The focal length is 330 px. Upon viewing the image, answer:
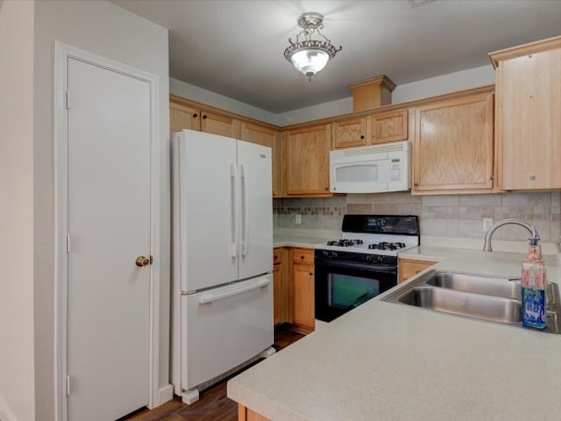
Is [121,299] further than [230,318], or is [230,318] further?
[230,318]

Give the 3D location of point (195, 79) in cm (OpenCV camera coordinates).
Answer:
(-79, -122, 307)

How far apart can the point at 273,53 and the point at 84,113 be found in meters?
1.44

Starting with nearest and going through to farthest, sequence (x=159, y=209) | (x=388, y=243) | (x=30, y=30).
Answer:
1. (x=30, y=30)
2. (x=159, y=209)
3. (x=388, y=243)

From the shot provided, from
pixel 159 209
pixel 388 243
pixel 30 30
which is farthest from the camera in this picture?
pixel 388 243

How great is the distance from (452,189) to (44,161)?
2753 mm

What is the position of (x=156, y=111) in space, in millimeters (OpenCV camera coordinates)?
(-780, -618, 2062)

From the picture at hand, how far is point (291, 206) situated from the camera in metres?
4.08

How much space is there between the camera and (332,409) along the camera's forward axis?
61 centimetres

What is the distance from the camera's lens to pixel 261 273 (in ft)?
8.70

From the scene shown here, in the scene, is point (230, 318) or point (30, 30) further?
point (230, 318)

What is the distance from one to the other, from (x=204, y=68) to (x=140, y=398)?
251 cm

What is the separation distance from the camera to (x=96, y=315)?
179 centimetres

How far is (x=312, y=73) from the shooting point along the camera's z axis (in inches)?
79.6

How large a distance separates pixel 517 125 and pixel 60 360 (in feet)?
9.79

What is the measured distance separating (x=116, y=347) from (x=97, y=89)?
57.2 inches

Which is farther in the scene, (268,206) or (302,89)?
(302,89)

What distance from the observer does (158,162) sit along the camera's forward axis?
2068 millimetres

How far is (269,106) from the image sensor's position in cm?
395

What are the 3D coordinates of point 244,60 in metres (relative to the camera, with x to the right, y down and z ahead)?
(-0.30, -1.21, 2.66)

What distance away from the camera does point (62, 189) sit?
1.65m

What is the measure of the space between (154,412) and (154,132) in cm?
172

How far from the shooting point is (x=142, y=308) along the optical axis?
2.00m
